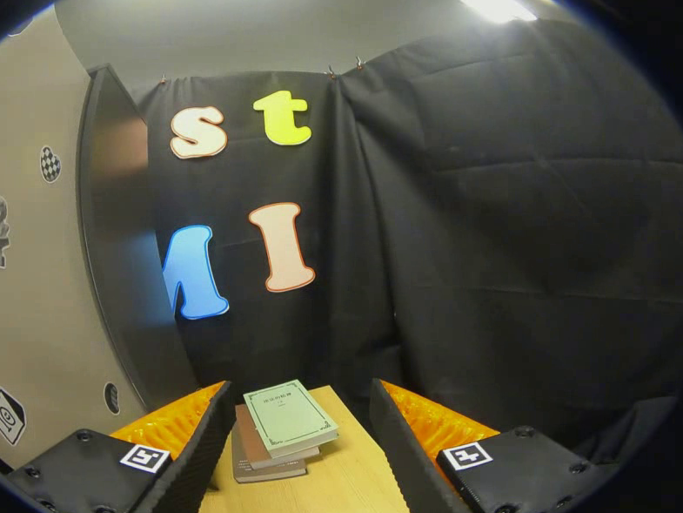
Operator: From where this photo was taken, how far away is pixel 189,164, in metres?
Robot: The distance between the lens and pixel 189,164 is 0.74 metres.
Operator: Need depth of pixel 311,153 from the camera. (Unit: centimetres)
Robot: The distance from the camera to pixel 311,153 is 95 centimetres.
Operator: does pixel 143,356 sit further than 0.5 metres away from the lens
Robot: No.
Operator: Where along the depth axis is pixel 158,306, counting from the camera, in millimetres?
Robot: In this image, the depth of pixel 158,306 is roughly 473 millimetres.
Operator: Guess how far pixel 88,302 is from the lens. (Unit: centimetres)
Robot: Pixel 88,302 sits 22 centimetres from the camera.
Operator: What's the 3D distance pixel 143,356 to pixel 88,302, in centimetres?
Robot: Pixel 88,302 lies at a distance from pixel 143,356 of about 16 centimetres.
